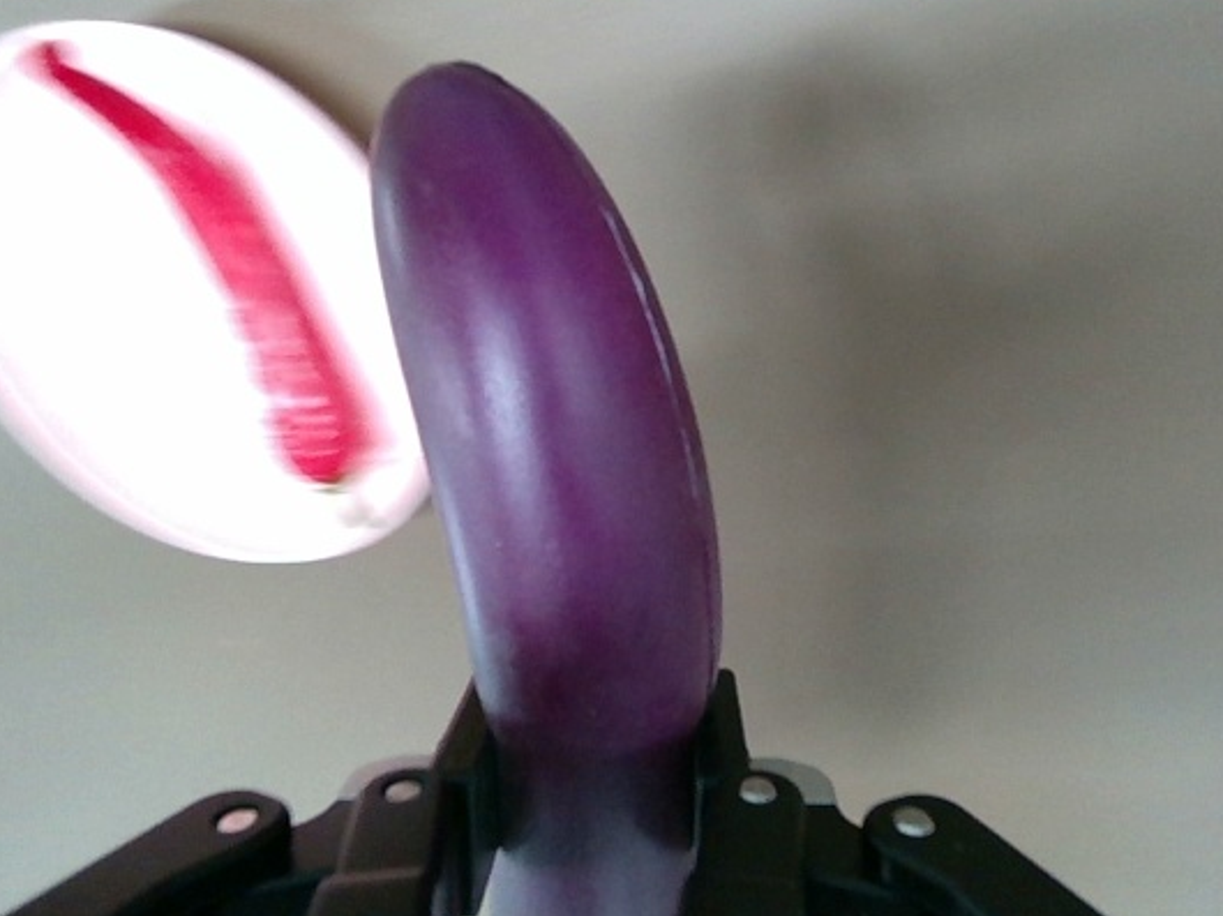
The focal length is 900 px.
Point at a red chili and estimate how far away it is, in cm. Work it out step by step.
Position in the image: (234, 280)
Edge pixels: (119, 88), (357, 470)
Apparent size = sqrt((357 - 119)^2 + (470 - 88)^2) = 450 px
Physical size: about 14.7 cm
Depth = focal length * physical size / apparent size = 900 * 14.7 / 450 = 29.4 cm
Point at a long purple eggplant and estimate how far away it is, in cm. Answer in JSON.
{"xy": [548, 487], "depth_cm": 11.3}
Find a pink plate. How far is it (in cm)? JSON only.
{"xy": [49, 347], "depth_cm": 34.1}
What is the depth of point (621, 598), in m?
0.117
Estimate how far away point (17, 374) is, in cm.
34.2
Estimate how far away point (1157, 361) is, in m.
0.257
